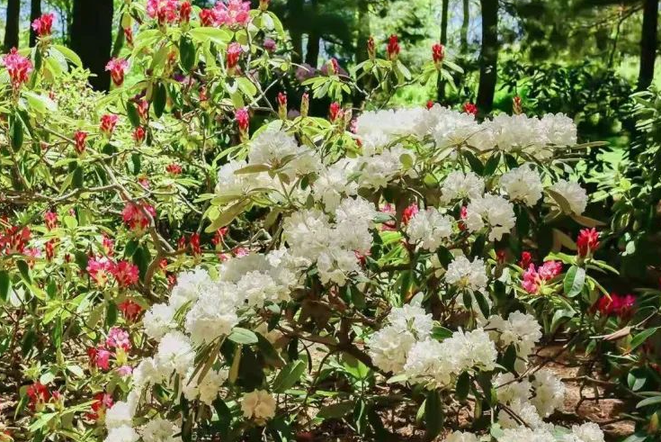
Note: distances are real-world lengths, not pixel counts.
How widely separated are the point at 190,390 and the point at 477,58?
750cm

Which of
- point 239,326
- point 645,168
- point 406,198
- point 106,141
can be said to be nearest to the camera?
point 239,326

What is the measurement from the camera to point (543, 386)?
99.1 inches

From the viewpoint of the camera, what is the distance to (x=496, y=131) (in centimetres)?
244

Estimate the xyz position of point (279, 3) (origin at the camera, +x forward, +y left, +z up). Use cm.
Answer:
(991, 55, 232)

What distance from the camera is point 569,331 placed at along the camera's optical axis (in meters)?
2.84

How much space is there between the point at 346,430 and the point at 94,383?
3.11 feet

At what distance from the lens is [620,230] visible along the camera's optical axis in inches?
142

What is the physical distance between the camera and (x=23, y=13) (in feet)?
45.8

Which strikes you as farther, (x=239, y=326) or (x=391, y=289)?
(x=391, y=289)

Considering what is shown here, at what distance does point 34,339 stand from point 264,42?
53.9 inches

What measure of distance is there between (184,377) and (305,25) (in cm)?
769

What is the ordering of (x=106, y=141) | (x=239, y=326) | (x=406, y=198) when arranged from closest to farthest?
(x=239, y=326) < (x=406, y=198) < (x=106, y=141)

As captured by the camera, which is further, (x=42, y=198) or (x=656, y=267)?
(x=656, y=267)

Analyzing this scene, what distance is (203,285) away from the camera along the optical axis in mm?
2267

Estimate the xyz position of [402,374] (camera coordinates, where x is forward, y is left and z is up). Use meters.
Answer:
(2.15, -0.17, -0.35)

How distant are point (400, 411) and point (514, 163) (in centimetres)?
138

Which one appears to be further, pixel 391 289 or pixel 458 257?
pixel 391 289

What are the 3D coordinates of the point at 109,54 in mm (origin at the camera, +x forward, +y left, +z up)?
(6308, 1496, 1125)

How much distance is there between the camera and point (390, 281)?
9.65 feet

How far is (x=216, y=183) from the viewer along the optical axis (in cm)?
336

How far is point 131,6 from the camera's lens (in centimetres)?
309

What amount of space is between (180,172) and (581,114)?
3.57m
